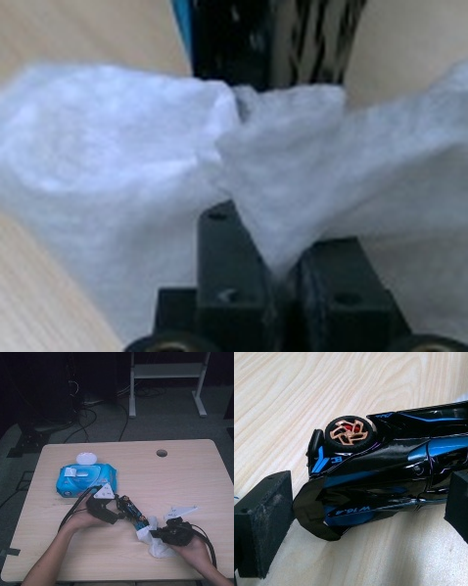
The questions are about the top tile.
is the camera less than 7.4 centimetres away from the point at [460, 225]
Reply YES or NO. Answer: NO.
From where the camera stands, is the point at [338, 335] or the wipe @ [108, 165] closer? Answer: The point at [338, 335].
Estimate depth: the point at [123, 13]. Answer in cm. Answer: Approximately 19.1 centimetres.
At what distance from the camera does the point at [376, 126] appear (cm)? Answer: Approximately 9.2 centimetres.
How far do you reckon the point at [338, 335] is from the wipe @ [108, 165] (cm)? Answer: Approximately 4.8 centimetres.
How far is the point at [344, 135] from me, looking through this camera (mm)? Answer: Approximately 90 millimetres.
